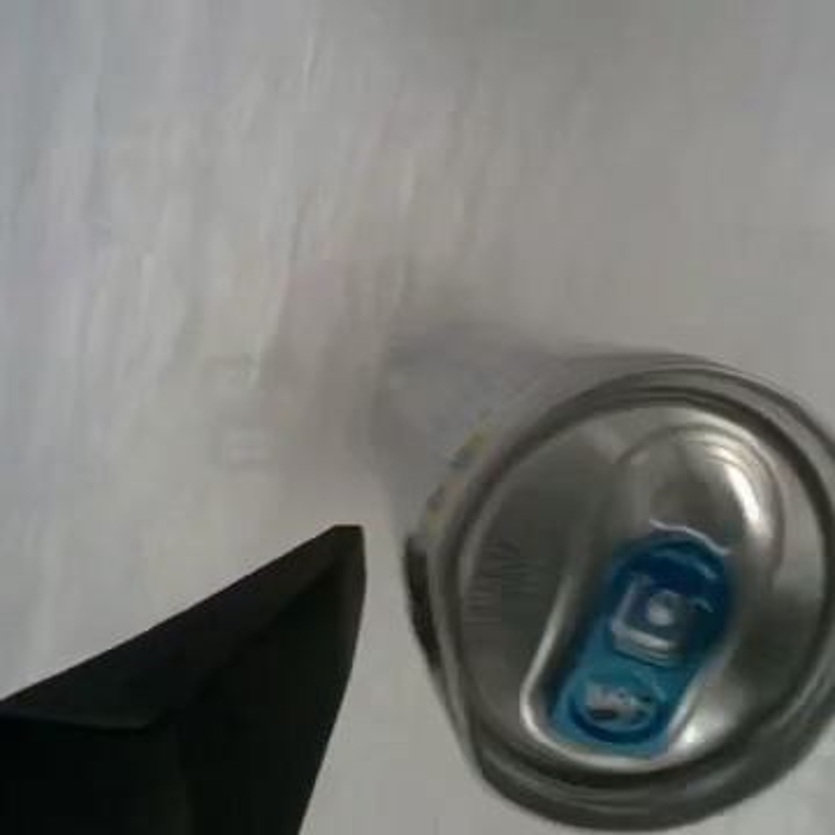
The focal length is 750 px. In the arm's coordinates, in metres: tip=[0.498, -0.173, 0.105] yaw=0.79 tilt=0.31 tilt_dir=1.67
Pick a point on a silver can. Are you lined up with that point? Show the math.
Silver can: pixel (643, 555)
Spot straight below the gripper: (577, 555)
Gap right in the image ≈ 0.001 m
Gap up in the image ≈ 0.006 m
Image right, in the arm's axes = (cos(yaw), sin(yaw)) = (cos(0.79), sin(0.79)) = (0.704, 0.710)
Image up, in the arm's axes = (-sin(yaw), cos(yaw)) = (-0.710, 0.704)
Move = gap right * image right + gap up * image up = 0.001 * (0.704, 0.710) + 0.006 * (-0.710, 0.704) = (-0.004, 0.005) m
Target = tip + move = (0.498, -0.173) + (-0.004, 0.005) = (0.494, -0.168) m
Distance to move = sqrt((-0.004)^2 + 0.005^2) = 0.006 m
Lined up (within 0.02 m)? 0.006 < 0.02, so yes
